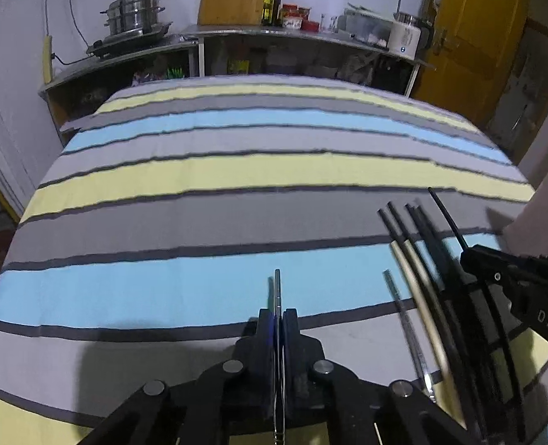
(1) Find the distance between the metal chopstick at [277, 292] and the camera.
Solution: 13.3 cm.
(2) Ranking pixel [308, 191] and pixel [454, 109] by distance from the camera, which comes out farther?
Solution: Pixel [454, 109].
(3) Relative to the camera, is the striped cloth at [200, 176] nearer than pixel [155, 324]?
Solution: No.
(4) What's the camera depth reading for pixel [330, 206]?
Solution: 18.7 cm.
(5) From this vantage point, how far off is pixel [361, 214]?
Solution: 18.4 cm.
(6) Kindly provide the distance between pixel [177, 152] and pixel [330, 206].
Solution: 14.4 cm.
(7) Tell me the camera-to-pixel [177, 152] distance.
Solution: 21.8 cm.
